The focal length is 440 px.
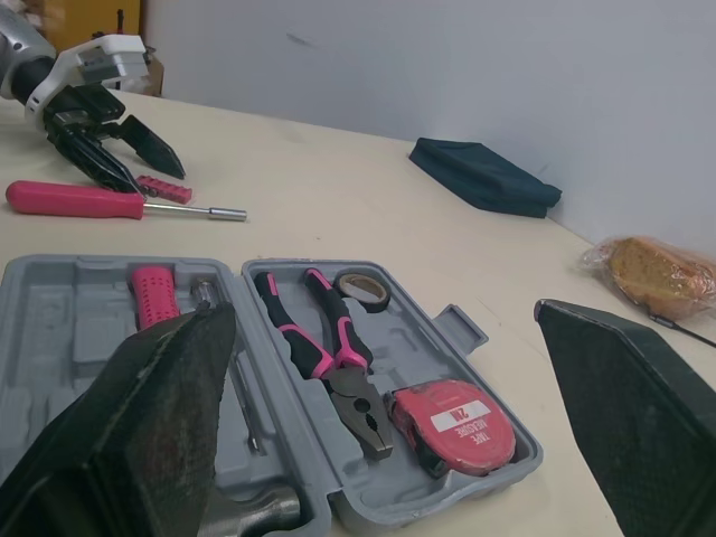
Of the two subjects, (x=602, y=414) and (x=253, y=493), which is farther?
(x=253, y=493)

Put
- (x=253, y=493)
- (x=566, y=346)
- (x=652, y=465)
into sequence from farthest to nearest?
(x=253, y=493), (x=566, y=346), (x=652, y=465)

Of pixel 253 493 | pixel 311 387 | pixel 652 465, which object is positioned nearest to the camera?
pixel 652 465

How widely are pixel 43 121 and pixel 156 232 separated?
148 millimetres

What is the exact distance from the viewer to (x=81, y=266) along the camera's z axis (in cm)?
25.2

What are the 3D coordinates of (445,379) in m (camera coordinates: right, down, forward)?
(0.050, 0.065, 0.258)

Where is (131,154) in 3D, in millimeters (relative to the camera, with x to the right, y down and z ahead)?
(-231, -115, 443)

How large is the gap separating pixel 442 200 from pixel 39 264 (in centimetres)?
52.3

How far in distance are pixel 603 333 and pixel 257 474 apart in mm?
157

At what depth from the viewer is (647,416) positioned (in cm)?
6.4

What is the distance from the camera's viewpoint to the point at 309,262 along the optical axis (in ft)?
1.091

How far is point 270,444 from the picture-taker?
19.5cm

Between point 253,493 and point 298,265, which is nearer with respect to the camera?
point 253,493

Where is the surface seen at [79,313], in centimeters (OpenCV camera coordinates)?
(-15.1, 2.4, 23.5)

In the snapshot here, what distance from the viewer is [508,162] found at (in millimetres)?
810

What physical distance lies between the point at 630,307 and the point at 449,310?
0.338m

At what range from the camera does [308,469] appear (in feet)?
0.613

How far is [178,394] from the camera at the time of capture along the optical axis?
6.7 centimetres

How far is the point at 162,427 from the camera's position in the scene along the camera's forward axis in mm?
62

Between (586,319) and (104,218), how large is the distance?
0.354m

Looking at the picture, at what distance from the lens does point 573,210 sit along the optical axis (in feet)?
2.433

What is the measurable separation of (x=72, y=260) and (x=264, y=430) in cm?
15.4
